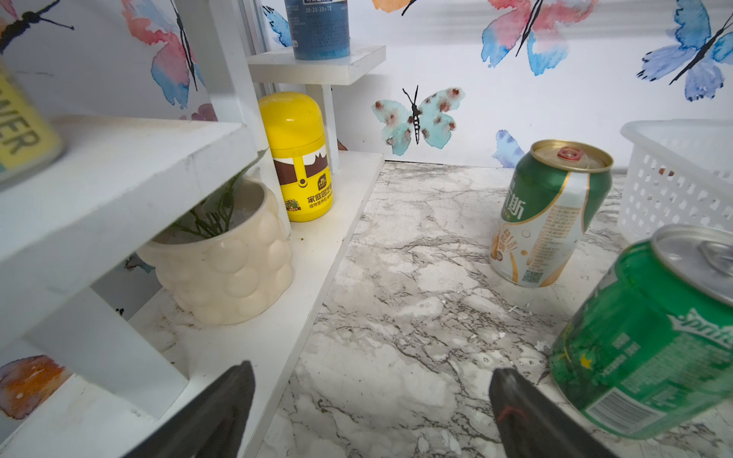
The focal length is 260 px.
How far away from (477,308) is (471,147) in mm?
310

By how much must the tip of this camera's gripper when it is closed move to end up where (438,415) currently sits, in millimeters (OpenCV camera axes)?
(45, 63, 75)

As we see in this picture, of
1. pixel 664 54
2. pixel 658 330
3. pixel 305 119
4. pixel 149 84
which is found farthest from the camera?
pixel 664 54

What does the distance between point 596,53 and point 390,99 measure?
11.40 inches

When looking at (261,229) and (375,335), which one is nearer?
(261,229)

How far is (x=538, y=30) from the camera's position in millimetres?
353

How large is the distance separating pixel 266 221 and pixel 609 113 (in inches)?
19.59

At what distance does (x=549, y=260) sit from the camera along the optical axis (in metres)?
0.22

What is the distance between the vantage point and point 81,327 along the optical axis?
11.6 centimetres

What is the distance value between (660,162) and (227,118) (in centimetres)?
35.5

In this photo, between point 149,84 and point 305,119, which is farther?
point 149,84

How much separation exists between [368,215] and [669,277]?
266mm

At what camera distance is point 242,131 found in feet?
0.38

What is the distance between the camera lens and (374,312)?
0.23 metres

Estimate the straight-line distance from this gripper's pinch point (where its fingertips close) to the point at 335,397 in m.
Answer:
0.11

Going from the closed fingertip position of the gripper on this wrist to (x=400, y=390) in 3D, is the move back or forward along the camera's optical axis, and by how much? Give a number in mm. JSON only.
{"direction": "forward", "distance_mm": 87}

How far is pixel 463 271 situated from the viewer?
0.26m

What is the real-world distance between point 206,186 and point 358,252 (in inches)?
7.76

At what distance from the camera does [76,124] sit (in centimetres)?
12.9

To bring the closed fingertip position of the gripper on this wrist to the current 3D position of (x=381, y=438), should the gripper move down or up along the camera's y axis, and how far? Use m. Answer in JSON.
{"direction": "down", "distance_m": 0.071}

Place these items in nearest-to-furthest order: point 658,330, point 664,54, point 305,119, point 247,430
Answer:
1. point 658,330
2. point 247,430
3. point 305,119
4. point 664,54

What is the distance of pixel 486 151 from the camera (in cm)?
44.7

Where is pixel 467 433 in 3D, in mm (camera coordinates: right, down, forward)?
(61, 119, 163)

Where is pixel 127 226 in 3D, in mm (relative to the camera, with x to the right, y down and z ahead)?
(-73, -2, 77)

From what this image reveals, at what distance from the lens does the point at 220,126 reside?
0.12 metres

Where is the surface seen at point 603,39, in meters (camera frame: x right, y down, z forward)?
(0.311, -0.244, 0.343)
